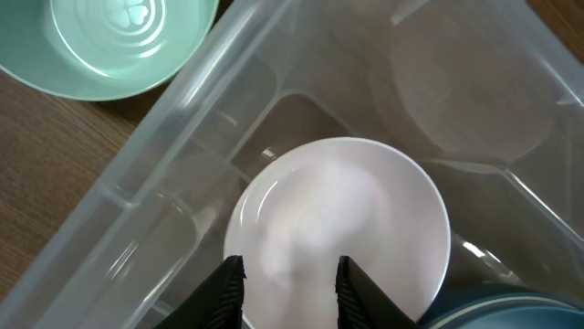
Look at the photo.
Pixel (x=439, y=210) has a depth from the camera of 0.154 meters.
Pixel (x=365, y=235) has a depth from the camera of 0.172 meters.
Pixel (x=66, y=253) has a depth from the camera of 0.189 meters.
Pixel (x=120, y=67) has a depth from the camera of 0.180 meters.
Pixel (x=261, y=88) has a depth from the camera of 0.194 meters.
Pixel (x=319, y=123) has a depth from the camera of 0.202 meters.
